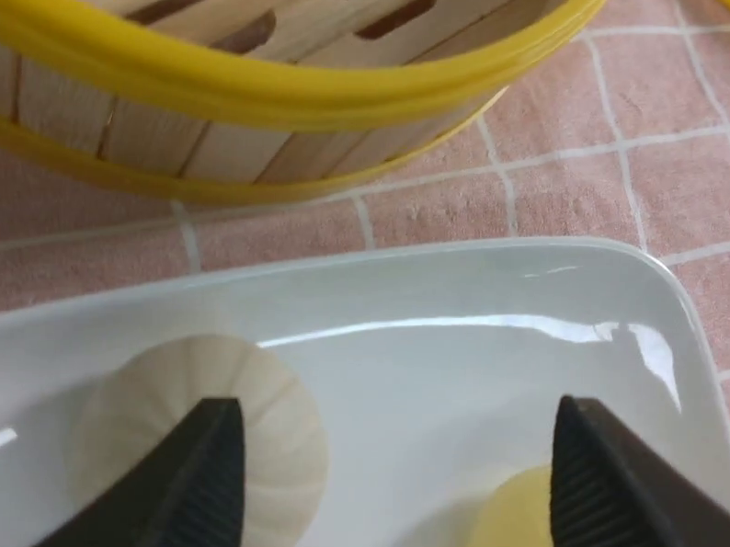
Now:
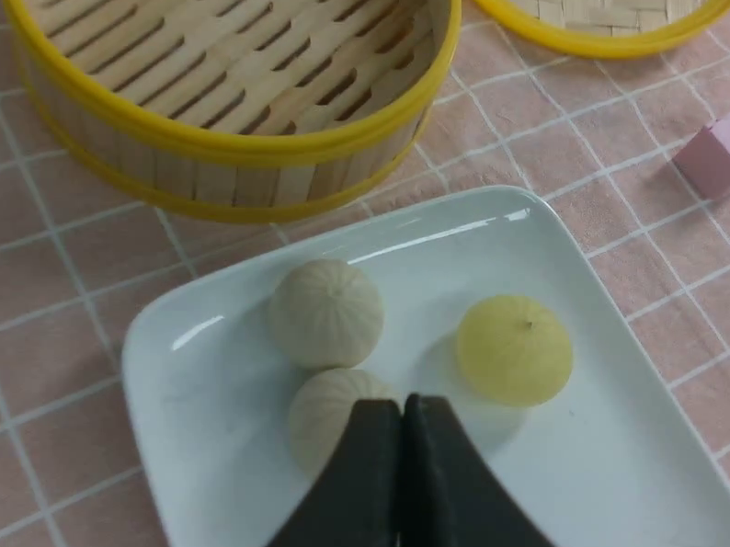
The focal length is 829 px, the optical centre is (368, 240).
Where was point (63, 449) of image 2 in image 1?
out of view
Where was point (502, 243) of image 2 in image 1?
[587, 341]
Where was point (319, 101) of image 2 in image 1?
out of view
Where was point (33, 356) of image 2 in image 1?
out of view
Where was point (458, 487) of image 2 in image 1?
on the gripper
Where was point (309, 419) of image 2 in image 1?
out of view
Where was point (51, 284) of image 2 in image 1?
out of view
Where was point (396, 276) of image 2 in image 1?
[389, 367]
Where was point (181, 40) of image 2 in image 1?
out of view
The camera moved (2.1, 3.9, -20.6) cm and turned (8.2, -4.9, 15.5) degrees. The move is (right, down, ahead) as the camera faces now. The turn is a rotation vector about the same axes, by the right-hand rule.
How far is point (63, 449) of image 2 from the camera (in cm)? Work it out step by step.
Match in image 1: out of view, so can't triangulate
Depth ≈ 34.7 cm
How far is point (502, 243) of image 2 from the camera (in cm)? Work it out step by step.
Match in image 1: (587, 341)
Lens distortion: small
With the camera's turn undone = (587, 341) rotated by (-8.2, 4.9, -15.5) degrees = (707, 391)
Disparity in x = 707 − 502 = 205 px
Pixels from centre = 707 − 368 = 339 px
Depth = (focal length × move right − pixels from centre × move ahead) ÷ disparity = (829 × 2.1 − 339 × (-20.6)) ÷ 205 = (1740.9 − (-6983.4)) ÷ 205 = 8724.3 ÷ 205 = 42.6 cm
